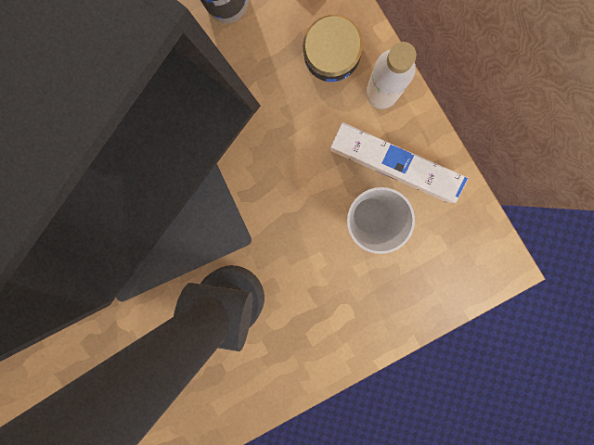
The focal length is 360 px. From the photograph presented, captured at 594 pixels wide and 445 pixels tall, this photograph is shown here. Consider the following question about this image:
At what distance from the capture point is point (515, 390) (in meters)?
1.32

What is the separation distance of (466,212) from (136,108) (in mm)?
530

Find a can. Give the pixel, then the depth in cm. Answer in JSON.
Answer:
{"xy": [332, 47], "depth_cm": 51.4}

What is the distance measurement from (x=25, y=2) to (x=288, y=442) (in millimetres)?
1536

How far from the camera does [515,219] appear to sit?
4.186 feet

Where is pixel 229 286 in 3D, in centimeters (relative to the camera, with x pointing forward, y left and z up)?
(54.1, 10.0, -9.5)

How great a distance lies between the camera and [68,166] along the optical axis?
0.28 m

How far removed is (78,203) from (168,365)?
0.42 m

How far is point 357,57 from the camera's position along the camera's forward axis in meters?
0.51

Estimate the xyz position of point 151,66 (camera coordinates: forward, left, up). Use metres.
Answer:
(0.279, 0.111, 0.120)

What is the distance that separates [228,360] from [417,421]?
107.9 centimetres

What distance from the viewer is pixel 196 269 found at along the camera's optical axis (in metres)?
0.59

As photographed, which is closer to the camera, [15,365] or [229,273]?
[229,273]

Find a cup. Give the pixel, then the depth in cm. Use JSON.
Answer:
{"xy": [380, 220], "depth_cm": 55.7}

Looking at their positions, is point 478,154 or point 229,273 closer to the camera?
point 229,273

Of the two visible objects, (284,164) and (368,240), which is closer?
(368,240)

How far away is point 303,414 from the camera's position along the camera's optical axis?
139.7cm

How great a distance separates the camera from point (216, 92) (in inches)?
21.76

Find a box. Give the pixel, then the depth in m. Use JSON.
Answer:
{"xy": [398, 164], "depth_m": 0.511}

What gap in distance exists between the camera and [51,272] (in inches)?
22.01

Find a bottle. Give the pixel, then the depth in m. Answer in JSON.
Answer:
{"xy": [391, 75], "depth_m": 0.427}
